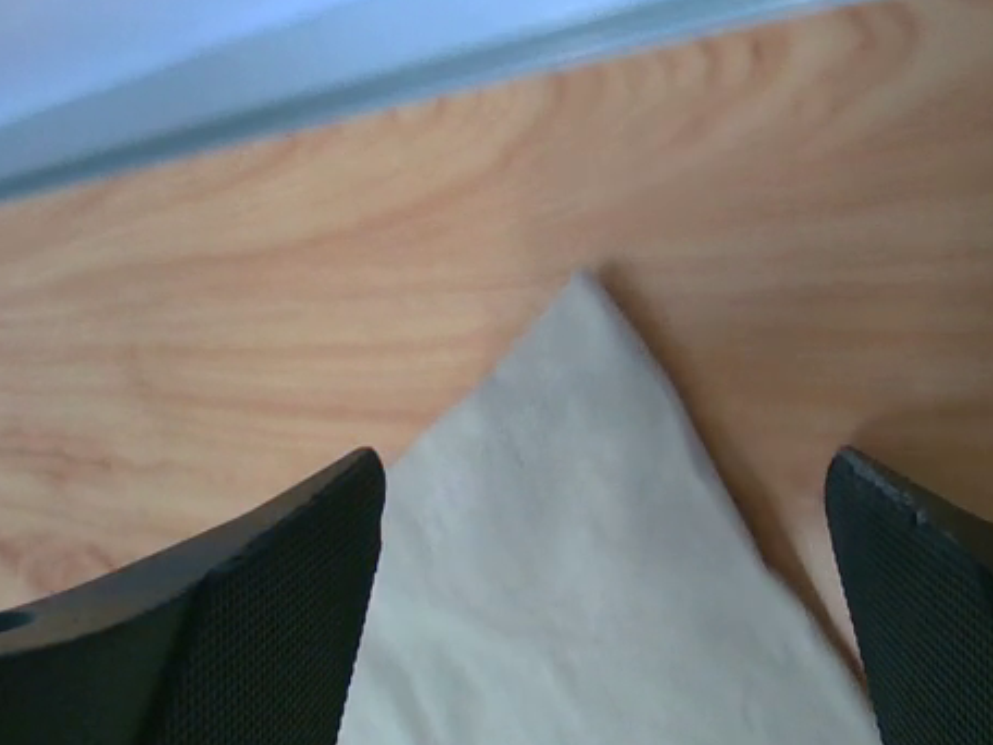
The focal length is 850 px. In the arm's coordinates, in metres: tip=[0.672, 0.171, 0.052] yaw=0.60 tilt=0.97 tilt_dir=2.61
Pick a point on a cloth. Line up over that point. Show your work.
Cloth: at (595, 700)
Spot straight below the gripper: (673, 458)
Gap right in the picture ~ -0.021 m
Gap up in the picture ~ -0.055 m
Picture right, in the arm's axes = (cos(yaw), sin(yaw)) = (cos(0.60), sin(0.60)) = (0.825, 0.565)
Picture up, in the arm's axes = (-sin(yaw), cos(yaw)) = (-0.565, 0.825)
Move = gap right * picture right + gap up * picture up = -0.021 * (0.825, 0.565) + (-0.055) * (-0.565, 0.825) = (0.014, -0.057) m
Goal = tip + move = (0.672, 0.171) + (0.014, -0.057) = (0.686, 0.114) m
Distance to move = sqrt(0.014**2 + (-0.057)**2) = 0.059 m
Lined up before moving (within 0.02 m)? 0.059 >= 0.02, so no
